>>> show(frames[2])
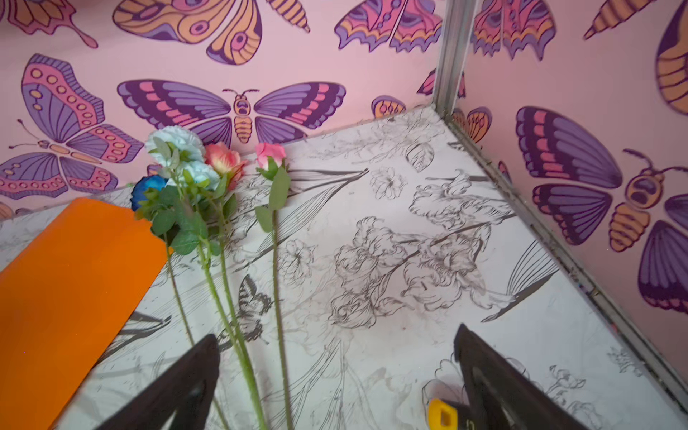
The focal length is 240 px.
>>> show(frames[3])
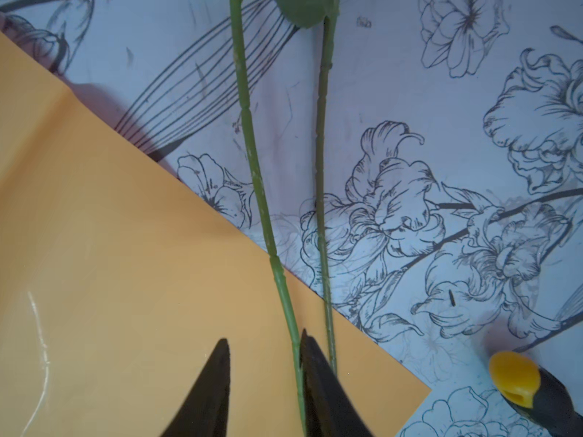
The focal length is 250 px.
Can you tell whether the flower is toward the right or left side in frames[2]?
left

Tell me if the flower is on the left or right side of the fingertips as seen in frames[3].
right

